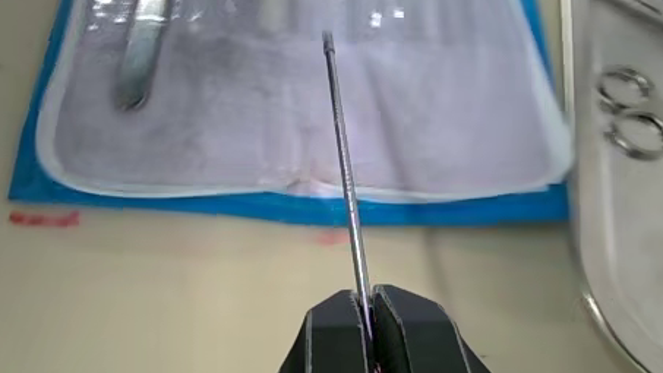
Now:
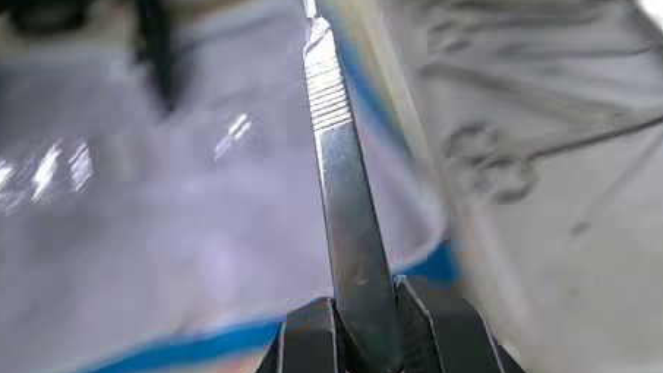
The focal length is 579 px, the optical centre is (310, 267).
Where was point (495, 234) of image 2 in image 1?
[614, 186]
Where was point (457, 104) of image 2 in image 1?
[617, 43]
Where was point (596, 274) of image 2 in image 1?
out of view
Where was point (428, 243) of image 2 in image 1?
[551, 173]
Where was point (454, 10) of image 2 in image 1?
out of view
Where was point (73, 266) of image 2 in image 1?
[209, 96]
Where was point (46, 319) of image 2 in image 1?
[175, 137]
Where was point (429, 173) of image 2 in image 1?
[569, 106]
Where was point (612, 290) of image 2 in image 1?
out of view
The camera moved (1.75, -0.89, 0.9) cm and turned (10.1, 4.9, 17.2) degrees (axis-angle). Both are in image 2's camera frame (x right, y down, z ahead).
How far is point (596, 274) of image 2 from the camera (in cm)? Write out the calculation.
Match in image 1: out of view, so can't triangulate
Depth by eye ≈ 22.6 cm
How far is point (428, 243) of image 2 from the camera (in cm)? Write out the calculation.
Match in image 1: (551, 173)
Lens distortion: small
With the camera's turn undone = (551, 173) rotated by (-10.1, -4.9, -17.2) degrees = (469, 219)
Disparity in x = 469 − 428 = 41 px
Pixels from centre = 469 − 310 = 159 px
Depth = (focal length × move right − pixels from centre × move ahead) / disparity = (579 × 1.75 − 159 × 0.9) / 41 = (1013.25 − 143.1) / 41 = 870.15 / 41 = 21.2 cm
